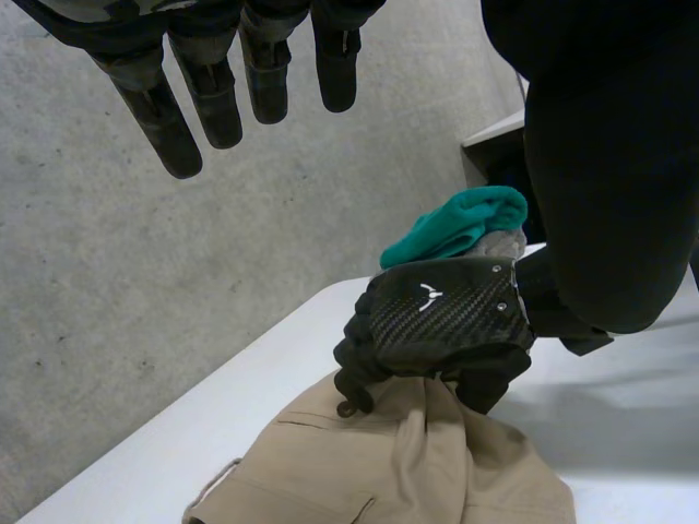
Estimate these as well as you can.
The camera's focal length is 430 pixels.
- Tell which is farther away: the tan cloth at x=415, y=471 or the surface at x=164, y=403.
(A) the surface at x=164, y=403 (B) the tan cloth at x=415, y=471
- A
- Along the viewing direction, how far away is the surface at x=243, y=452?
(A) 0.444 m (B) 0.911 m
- A
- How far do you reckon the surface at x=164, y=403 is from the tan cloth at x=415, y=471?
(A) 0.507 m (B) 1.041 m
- A
